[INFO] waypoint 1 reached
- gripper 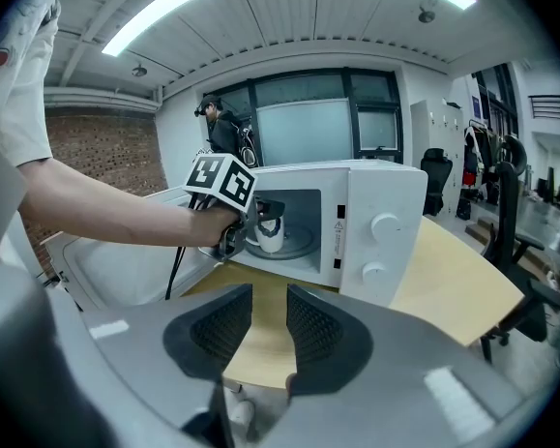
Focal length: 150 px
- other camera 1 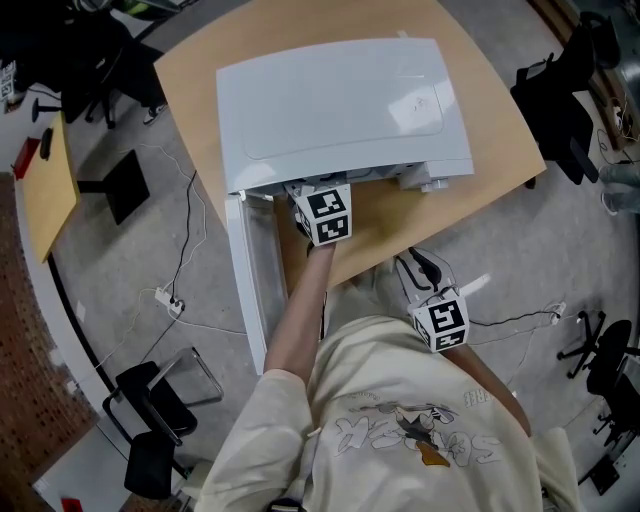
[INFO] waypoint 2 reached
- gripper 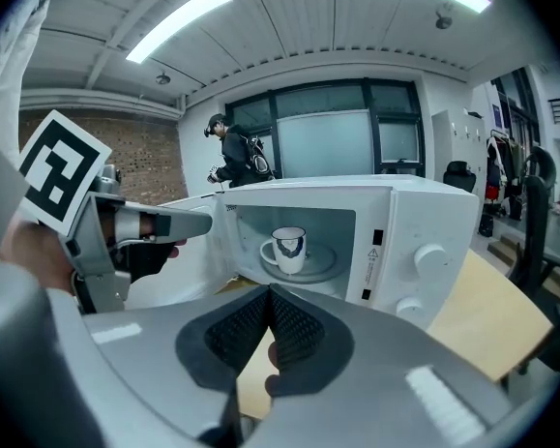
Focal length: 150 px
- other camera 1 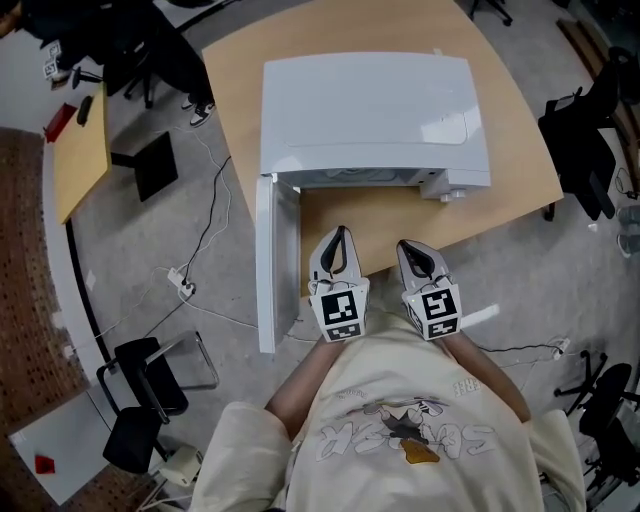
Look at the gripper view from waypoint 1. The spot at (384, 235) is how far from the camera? about 16.6 centimeters
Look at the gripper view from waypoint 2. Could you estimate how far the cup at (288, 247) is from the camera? about 30.3 centimeters
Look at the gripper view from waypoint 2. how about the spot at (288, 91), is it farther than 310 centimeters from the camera no
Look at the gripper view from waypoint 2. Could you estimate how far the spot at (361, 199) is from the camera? about 17.5 centimeters
